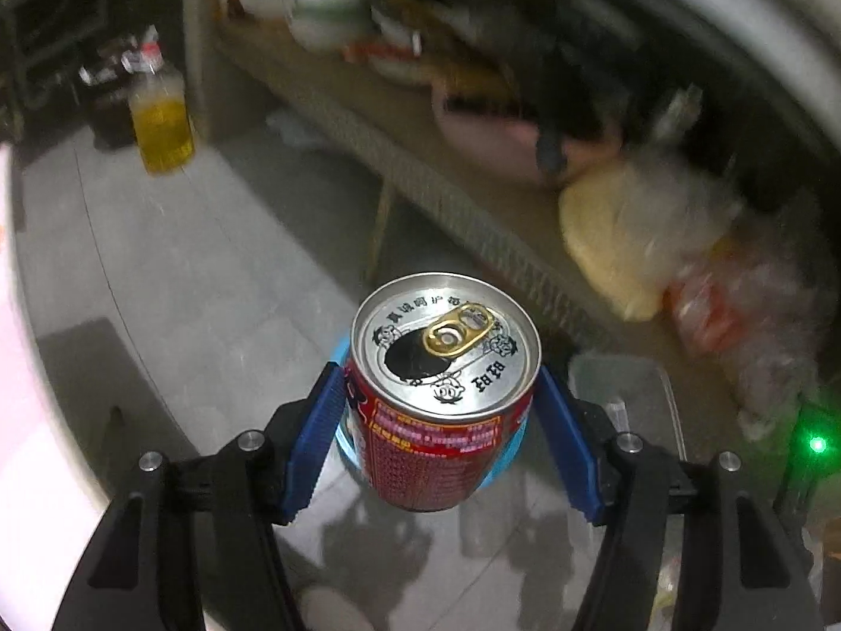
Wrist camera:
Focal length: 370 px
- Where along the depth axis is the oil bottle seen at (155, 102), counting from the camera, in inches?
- 23.8 inches
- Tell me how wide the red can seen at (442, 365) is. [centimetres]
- 5.5 centimetres
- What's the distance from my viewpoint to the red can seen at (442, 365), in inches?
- 4.1 inches
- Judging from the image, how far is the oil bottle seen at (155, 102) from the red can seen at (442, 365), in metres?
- 0.954 metres
